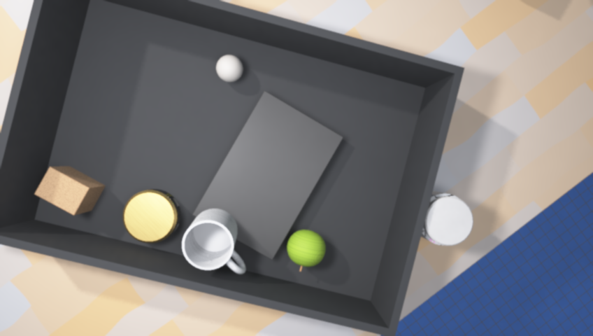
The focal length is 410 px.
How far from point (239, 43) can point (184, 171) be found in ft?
0.764

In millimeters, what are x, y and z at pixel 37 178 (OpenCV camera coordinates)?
(-412, 16, 656)

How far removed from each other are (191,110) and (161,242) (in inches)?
8.87

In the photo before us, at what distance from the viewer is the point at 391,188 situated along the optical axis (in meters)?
0.707

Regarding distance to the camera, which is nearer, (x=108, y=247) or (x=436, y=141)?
(x=436, y=141)

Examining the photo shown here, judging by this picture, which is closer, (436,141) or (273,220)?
(436,141)

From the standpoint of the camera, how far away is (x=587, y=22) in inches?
28.39

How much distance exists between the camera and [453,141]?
2.340 feet

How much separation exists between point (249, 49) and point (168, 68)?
0.138 meters

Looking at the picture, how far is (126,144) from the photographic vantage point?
0.684 m

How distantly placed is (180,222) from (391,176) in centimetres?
36.6

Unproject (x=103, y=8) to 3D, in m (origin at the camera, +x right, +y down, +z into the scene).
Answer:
(-0.317, -0.263, 0.678)

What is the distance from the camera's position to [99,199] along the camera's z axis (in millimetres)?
683

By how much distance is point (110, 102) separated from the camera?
0.681 metres

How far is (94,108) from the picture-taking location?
680 millimetres

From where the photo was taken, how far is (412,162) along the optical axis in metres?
0.676
